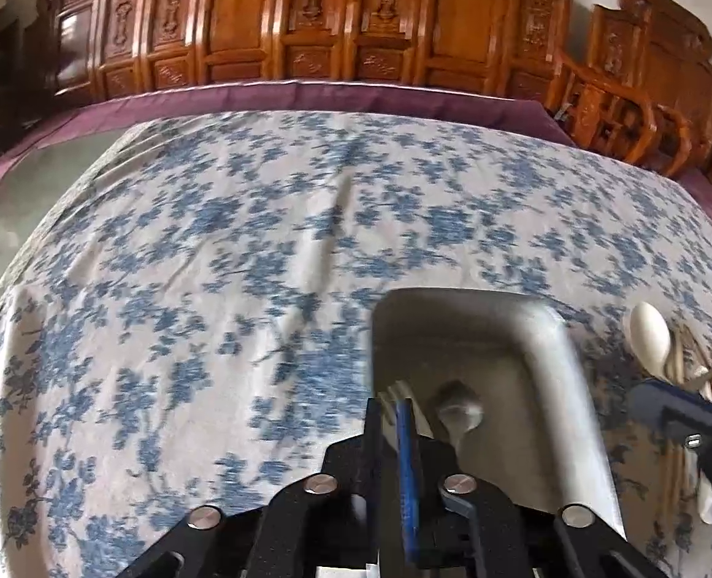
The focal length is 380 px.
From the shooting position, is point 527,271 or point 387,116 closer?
point 527,271

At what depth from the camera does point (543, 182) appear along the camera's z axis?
1.460 feet

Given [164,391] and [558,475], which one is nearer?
[558,475]

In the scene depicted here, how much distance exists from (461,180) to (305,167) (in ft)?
0.598

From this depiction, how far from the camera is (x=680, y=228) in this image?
42.5cm

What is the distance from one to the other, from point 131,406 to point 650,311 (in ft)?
1.381

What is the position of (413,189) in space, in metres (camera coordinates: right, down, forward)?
(0.061, -0.109, 0.398)

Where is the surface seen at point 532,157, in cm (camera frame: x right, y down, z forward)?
(25.7, -20.2, 49.5)

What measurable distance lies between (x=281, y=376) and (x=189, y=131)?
438 mm

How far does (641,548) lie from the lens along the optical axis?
148mm

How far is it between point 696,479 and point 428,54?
3.964ft

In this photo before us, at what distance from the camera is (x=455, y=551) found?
60 mm

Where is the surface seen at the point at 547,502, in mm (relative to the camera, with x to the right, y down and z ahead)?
(114, 128, 178)

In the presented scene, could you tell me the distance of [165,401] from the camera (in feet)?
0.718

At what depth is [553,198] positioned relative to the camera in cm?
41.7

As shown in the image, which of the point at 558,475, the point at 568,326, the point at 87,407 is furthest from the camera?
the point at 568,326

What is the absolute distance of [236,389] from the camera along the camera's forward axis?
22.9 cm

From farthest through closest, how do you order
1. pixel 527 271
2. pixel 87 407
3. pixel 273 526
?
pixel 527 271 → pixel 87 407 → pixel 273 526

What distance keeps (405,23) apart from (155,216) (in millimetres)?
1011

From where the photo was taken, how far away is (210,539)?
0.059m

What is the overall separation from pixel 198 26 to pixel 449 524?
54.56 inches

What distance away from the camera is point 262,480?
0.190 m

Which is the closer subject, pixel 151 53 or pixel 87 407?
pixel 87 407
